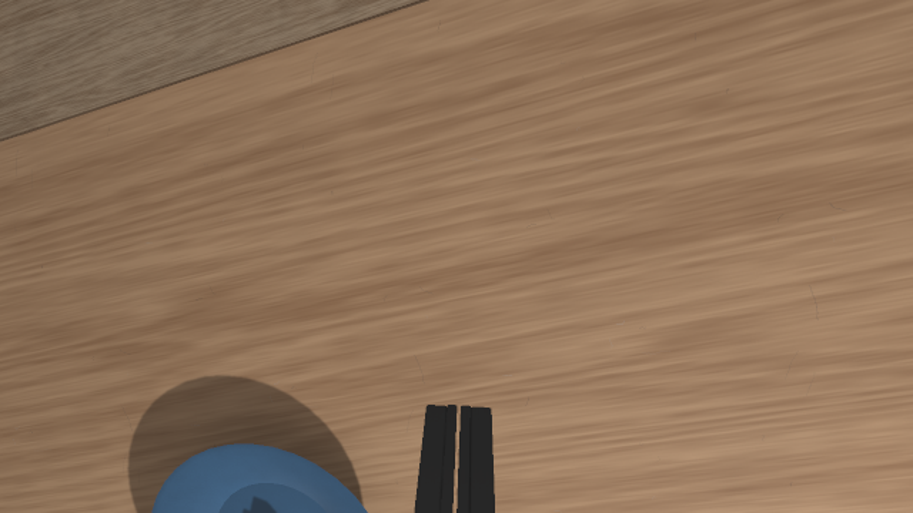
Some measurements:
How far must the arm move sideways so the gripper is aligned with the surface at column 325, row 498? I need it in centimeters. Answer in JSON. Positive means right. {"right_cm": -7.1}
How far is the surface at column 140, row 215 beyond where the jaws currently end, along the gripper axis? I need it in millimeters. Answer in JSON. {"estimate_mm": 149}
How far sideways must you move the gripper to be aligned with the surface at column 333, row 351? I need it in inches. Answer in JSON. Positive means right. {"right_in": -2.7}
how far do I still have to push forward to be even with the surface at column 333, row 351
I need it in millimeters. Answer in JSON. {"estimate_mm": 113}
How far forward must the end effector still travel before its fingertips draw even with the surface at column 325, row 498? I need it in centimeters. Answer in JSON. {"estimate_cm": 7.8}
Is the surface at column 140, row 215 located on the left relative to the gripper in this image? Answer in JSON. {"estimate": true}
